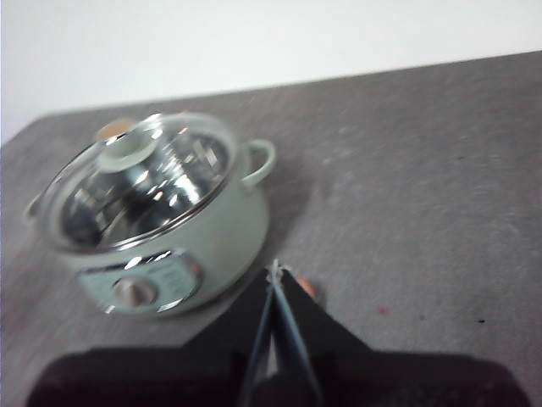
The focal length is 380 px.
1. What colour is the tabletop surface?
Dark grey
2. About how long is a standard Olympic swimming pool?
50 metres
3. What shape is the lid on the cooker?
The lid is round and gently domed, with a knob in the middle.
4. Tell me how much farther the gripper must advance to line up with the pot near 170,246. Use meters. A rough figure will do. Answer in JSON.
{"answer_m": 0.20}
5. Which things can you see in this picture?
An electric pot with a lid, a dark surface, a small orange-red object and gripper fingers
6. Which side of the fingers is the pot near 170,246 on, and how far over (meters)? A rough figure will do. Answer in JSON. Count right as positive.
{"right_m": -0.10}
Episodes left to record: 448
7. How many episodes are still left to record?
448 episodes
